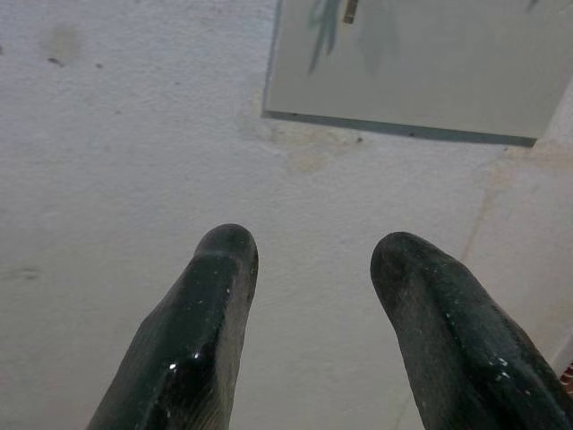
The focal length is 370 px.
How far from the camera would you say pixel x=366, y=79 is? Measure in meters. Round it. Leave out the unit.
0.30
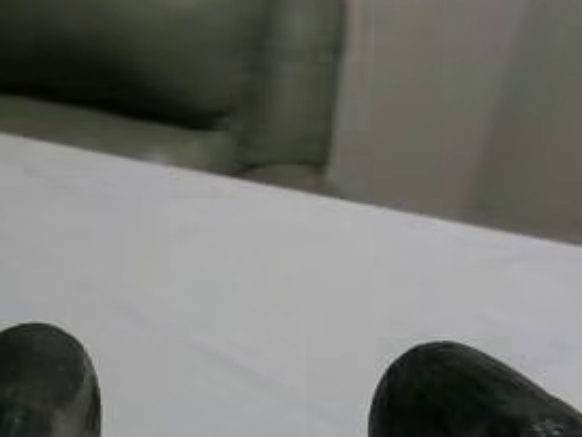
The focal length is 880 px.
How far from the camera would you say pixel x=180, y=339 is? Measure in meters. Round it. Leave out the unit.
0.44
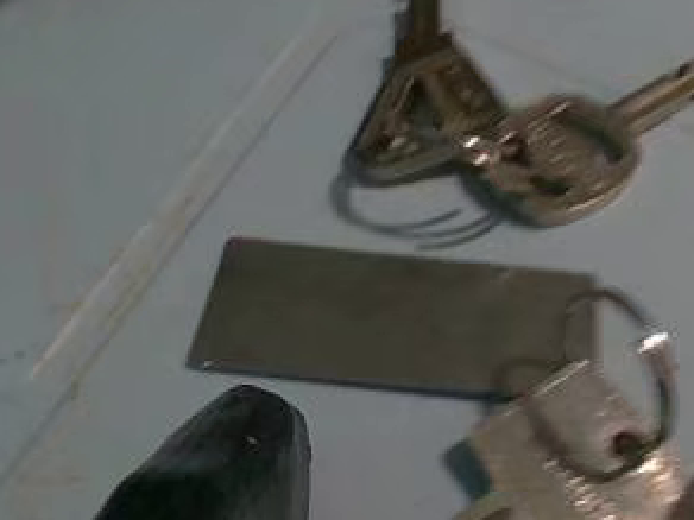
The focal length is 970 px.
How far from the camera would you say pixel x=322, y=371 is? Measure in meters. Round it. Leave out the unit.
0.12
